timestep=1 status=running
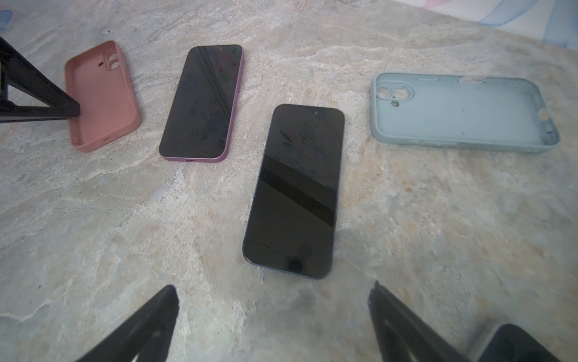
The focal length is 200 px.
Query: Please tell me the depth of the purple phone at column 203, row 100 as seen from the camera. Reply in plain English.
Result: Roughly 22.4 centimeters from the viewpoint.
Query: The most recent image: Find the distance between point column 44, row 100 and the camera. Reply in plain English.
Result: Around 21.6 centimeters.
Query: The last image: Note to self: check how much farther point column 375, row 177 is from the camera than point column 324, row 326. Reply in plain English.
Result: Looks like 3.7 centimeters.
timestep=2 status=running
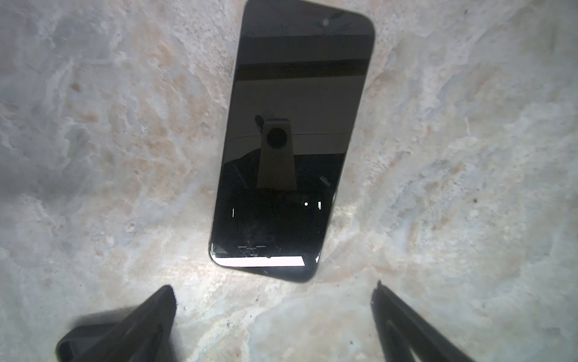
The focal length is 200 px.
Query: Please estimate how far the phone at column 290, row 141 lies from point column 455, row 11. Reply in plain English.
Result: That's roughly 11.3 centimeters.
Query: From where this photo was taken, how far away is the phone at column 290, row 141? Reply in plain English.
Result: It's 11.4 centimeters away.
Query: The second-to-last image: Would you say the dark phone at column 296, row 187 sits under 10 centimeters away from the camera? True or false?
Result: False
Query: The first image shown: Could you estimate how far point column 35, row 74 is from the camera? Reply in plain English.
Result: It's 19.6 centimeters away.
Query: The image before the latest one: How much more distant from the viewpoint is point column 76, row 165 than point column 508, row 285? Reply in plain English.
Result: by 7.4 centimeters
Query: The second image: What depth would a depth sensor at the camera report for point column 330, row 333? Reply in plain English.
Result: 14.6 centimeters from the camera.
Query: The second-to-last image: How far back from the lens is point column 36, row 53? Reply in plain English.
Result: It's roughly 30.0 centimeters from the lens.
